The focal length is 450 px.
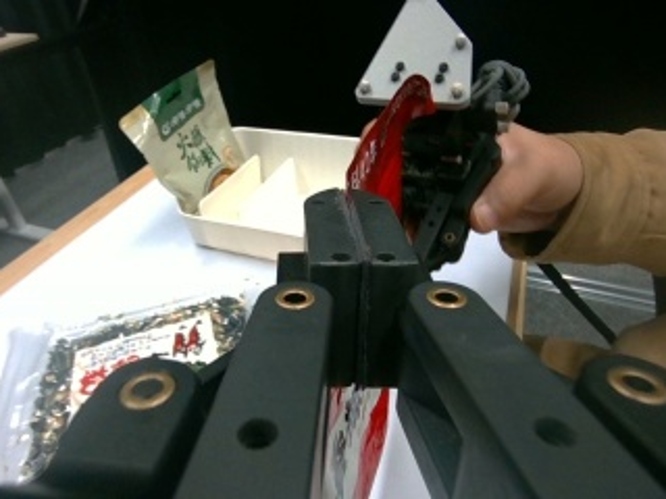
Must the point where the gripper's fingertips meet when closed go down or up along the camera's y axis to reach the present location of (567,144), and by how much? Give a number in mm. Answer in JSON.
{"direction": "up", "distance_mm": 63}

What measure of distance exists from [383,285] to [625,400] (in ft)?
0.132

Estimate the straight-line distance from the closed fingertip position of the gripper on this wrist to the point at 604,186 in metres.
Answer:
0.254

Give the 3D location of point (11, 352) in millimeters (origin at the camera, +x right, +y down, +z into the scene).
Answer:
(-288, 92, 390)

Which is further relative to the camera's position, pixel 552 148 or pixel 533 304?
pixel 533 304

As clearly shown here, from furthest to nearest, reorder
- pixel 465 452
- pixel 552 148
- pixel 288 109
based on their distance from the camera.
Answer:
pixel 288 109
pixel 552 148
pixel 465 452

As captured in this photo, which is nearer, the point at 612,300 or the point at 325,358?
the point at 325,358

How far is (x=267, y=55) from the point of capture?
3.470 feet

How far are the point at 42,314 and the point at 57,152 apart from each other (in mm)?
2381

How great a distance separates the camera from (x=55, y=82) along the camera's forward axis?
2.294 metres

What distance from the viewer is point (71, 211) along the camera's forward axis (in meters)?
1.889

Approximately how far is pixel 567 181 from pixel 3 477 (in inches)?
16.80

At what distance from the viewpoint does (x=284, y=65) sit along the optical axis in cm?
104.5

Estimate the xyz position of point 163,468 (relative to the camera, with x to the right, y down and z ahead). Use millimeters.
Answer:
(-19, 24, 49)

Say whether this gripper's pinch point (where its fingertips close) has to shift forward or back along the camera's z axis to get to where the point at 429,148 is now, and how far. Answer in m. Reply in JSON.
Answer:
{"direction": "forward", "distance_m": 0.144}

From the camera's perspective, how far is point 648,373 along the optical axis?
62mm

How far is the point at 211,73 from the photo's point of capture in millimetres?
491

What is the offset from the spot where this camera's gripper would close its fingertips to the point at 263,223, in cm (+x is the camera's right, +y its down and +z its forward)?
(-8.1, -2.5, 41.0)

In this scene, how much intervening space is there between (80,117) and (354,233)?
2.871 meters

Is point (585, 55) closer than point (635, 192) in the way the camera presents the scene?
No

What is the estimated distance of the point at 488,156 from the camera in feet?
0.816

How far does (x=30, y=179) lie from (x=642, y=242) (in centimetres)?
254.0

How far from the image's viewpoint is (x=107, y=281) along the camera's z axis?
1.591 ft

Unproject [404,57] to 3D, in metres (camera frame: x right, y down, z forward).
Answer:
(0.037, -0.099, 0.233)

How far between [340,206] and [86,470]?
7.9 cm

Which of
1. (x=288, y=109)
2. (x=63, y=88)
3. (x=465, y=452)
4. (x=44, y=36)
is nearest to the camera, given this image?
(x=465, y=452)

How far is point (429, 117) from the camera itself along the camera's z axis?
23.8 centimetres
